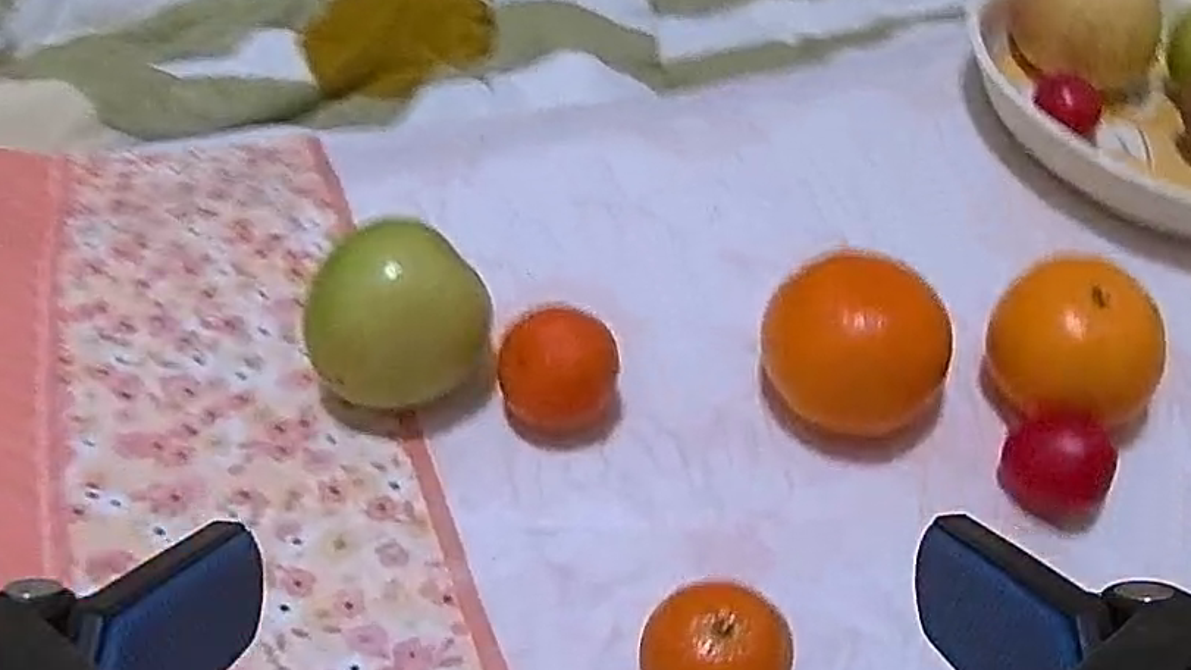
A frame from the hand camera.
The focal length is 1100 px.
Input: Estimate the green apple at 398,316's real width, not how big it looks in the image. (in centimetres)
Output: Approximately 5.4 cm.
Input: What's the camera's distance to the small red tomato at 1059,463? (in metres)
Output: It's about 0.293 m away.
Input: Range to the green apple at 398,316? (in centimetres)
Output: It's 30.2 cm away.
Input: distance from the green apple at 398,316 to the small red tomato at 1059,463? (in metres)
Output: Around 0.193 m.
